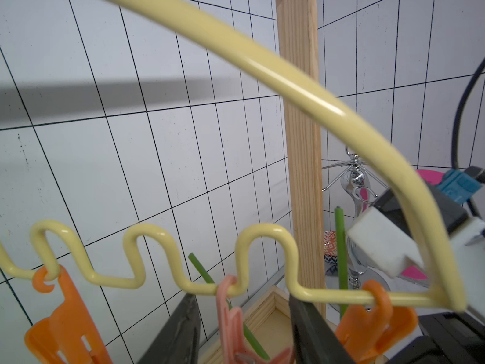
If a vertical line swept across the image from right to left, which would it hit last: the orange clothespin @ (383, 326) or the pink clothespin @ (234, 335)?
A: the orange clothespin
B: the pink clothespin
B
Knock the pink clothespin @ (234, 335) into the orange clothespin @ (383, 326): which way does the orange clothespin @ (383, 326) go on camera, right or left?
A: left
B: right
B
